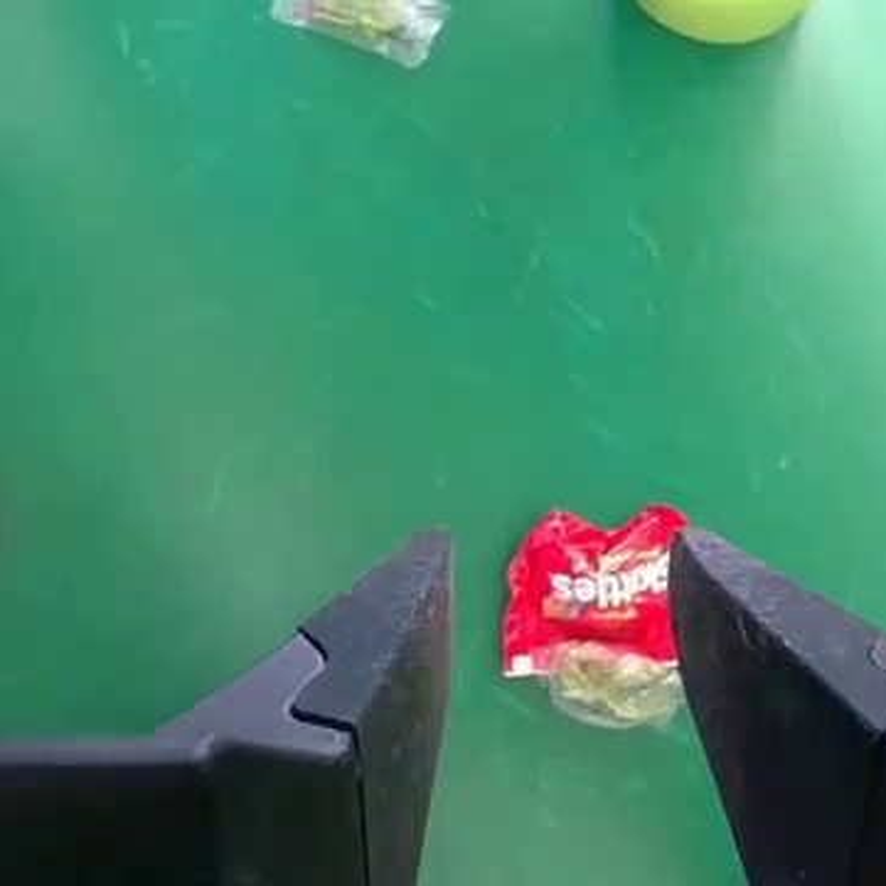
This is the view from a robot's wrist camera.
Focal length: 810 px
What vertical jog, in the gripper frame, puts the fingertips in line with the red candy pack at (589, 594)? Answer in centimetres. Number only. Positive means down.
12.0
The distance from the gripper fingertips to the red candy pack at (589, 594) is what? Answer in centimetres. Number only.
22.5
